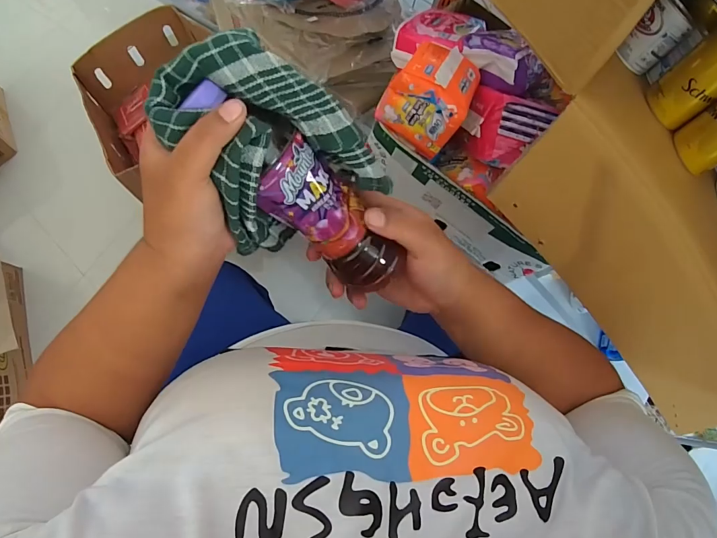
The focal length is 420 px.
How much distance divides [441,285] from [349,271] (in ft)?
0.255

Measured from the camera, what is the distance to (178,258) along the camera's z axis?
23.9 cm

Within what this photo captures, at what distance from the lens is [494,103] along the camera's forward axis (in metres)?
0.431

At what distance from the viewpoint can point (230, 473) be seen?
17.1 cm

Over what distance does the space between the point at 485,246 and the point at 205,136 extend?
44.2cm

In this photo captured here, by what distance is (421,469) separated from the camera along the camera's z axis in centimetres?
19.5

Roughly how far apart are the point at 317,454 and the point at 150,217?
173mm

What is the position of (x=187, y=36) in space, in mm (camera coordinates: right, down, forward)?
(-387, -582, 835)

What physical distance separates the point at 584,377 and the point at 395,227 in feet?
0.784

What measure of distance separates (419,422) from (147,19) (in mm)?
1058

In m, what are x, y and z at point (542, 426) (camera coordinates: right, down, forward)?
(0.116, 0.092, 0.223)

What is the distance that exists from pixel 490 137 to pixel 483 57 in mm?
101

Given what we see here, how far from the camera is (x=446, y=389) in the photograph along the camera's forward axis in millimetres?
236

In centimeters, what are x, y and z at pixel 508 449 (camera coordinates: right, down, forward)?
(8.7, 9.6, 20.2)

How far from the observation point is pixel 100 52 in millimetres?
748

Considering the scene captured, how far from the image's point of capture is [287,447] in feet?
0.617

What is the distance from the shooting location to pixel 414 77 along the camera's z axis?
403 mm

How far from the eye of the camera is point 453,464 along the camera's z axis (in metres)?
0.196
